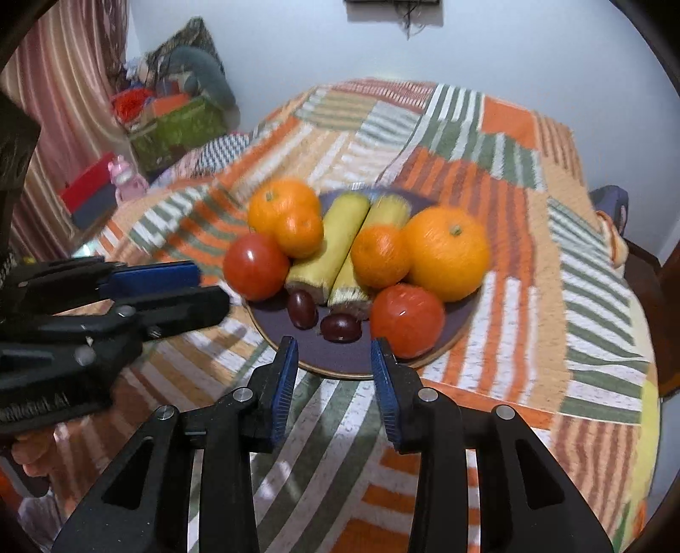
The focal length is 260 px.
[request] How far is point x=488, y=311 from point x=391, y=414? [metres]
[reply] 0.14 m
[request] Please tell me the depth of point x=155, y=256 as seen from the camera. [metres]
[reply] 0.25 m
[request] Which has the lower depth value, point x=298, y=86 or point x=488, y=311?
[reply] point x=488, y=311
